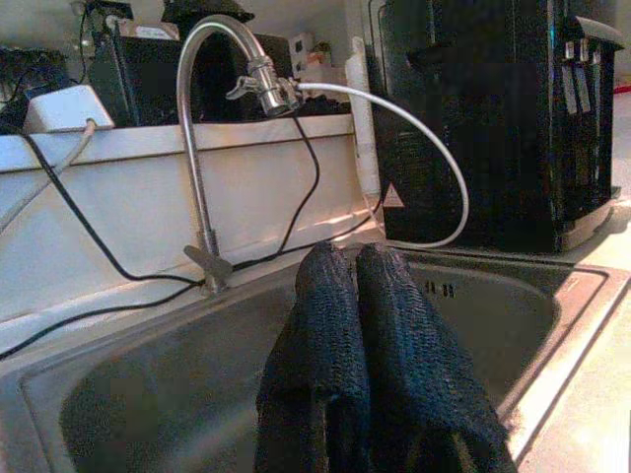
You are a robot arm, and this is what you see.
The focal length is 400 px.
What's the as-the-crow-flies distance from the white hose at (x=449, y=158) to the spot at pixel (x=600, y=408) (millimeters)? Roughly is fine. -> Around 297 mm, point to point.
What's the as-the-crow-flies distance from the spot at pixel (x=480, y=270) to the curved tap at (x=186, y=116) (millimeters)? Roughly is fine. -> Around 436 mm, point to point.
What's the as-the-crow-flies distance from the spot at pixel (x=334, y=276) to the spot at pixel (x=580, y=324) (millimeters)? Roughly is fine. -> Around 374 mm, point to point.
What's the as-the-crow-flies distance from the spot at pixel (x=531, y=457) to the spot at pixel (x=309, y=271) (millimeters)? Roughly is fine. -> Around 230 mm, point to point.
